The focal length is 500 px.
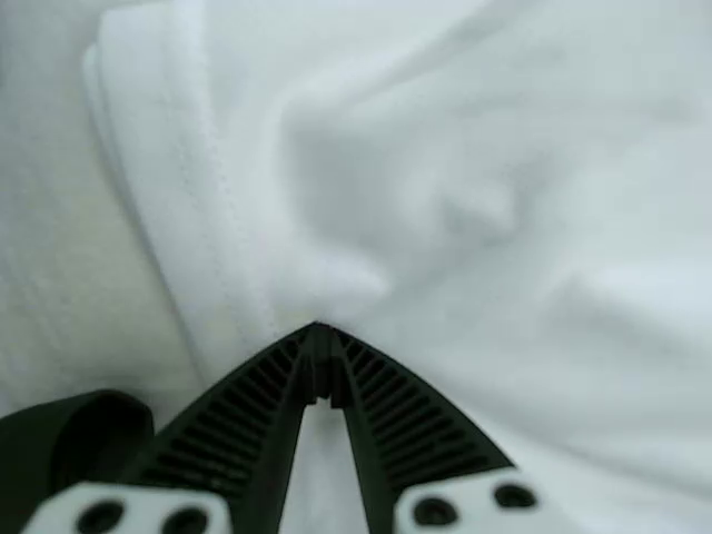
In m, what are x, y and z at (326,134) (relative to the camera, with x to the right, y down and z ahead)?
(-0.007, -0.032, 0.119)

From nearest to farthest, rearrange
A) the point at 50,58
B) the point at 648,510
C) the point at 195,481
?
1. the point at 195,481
2. the point at 50,58
3. the point at 648,510

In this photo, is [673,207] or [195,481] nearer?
[195,481]

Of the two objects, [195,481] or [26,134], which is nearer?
[195,481]

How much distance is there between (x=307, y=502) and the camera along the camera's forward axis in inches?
5.43

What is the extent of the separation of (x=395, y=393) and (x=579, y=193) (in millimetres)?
66

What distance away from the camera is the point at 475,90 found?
4.66 inches

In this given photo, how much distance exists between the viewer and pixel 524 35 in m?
0.12

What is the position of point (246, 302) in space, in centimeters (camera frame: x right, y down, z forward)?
(-2.7, 0.9, 12.4)

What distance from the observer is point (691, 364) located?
12.5 centimetres

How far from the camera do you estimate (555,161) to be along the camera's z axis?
0.12m

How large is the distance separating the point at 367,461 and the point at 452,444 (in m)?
0.01

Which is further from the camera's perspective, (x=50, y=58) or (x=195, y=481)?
(x=50, y=58)

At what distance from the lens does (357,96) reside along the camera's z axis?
11.7 cm

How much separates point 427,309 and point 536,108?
0.181 feet

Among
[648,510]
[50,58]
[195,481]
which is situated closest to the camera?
[195,481]

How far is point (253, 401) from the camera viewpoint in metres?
0.10

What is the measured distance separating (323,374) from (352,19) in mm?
79

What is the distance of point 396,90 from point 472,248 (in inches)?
1.67

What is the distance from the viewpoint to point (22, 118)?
110 millimetres

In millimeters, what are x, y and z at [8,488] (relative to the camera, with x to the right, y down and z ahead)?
(-69, 44, 99)

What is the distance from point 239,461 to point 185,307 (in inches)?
2.00

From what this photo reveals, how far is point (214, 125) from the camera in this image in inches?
4.64
